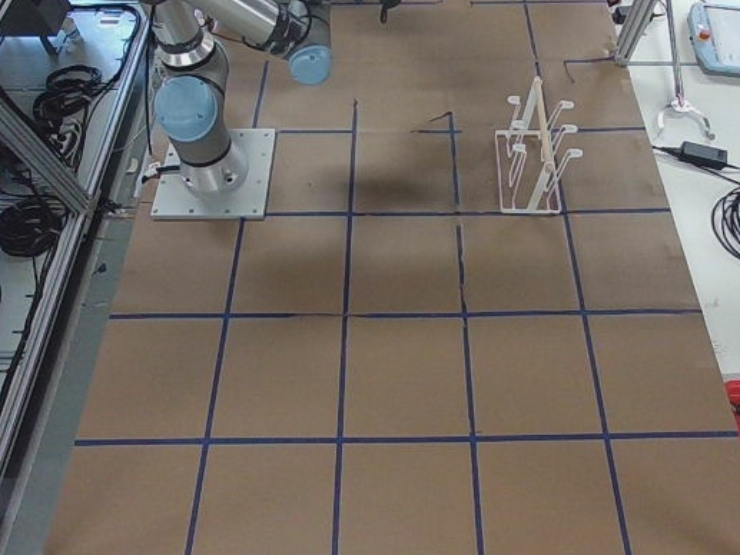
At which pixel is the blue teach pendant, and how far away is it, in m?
(729, 40), 1.513 m
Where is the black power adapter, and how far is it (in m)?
(689, 149), 1.333 m
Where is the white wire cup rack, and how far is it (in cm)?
(536, 179), 107.2 cm
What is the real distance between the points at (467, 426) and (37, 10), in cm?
243.3
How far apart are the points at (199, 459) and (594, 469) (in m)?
0.689
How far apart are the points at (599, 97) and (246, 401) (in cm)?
109.2
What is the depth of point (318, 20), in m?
0.958
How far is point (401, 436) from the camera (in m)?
0.944
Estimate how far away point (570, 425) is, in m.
0.947
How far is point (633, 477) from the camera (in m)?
0.906
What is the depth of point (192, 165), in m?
1.157
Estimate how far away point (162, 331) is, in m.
1.046
